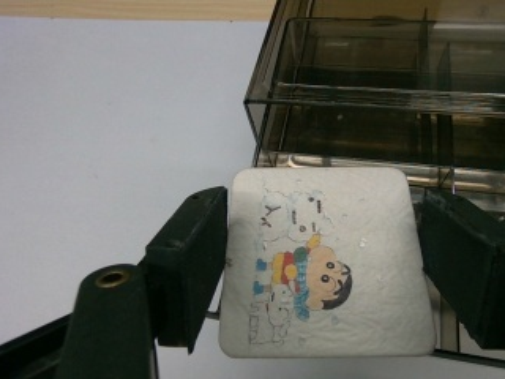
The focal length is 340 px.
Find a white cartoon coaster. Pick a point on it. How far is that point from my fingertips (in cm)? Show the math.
Where the fingertips would meet: at (320, 209), depth ≈ 11.2 cm
White cartoon coaster: at (324, 294), depth ≈ 8.4 cm
Forward = object depth - fingertip depth = 8.4 - 11.2 = -2.8 cm
Right of the fingertips ≈ -0.1 cm
Down from the fingertips ≈ 1.9 cm
Distance = √(forward² + right² + down²) = √((-2.8)² + (-0.1)² + 1.9²) = 3.4 cm
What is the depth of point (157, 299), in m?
0.06
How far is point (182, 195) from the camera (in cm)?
23.8
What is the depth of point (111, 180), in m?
0.25
